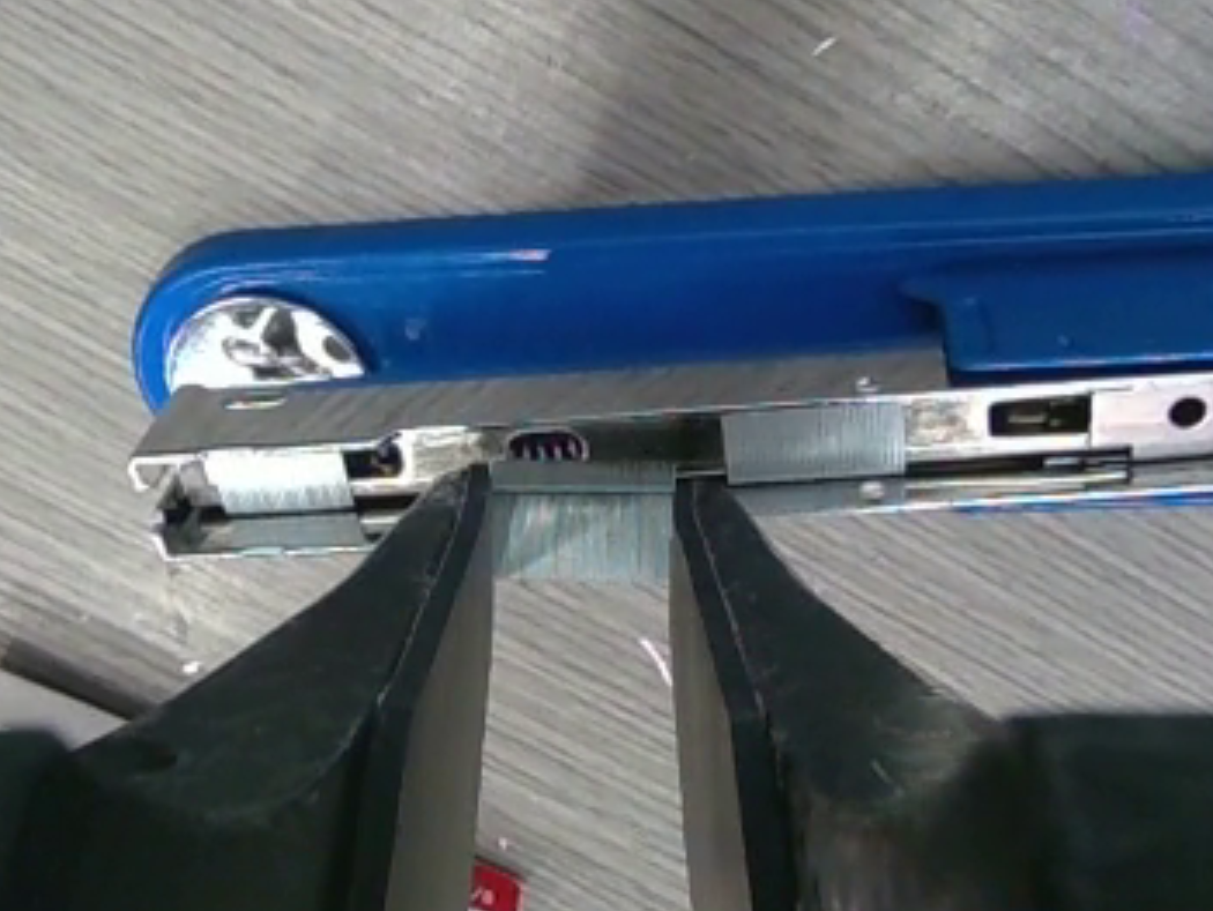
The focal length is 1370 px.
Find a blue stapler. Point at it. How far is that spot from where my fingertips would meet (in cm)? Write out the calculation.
Where the fingertips would meet: at (581, 504), depth ~ 14.9 cm
Blue stapler: at (1169, 341), depth ~ 14.2 cm
Forward = object depth - fingertip depth = 14.2 - 14.9 = -0.7 cm
Right of the fingertips ~ 6.2 cm
Down from the fingertips ~ -1.8 cm
Straight-line distance = sqrt(forward**2 + right**2 + down**2) = sqrt((-0.7)**2 + 6.2**2 + (-1.8)**2) = 6.5 cm
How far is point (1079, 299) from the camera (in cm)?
14.9
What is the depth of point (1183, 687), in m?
0.198
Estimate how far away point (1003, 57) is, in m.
0.156
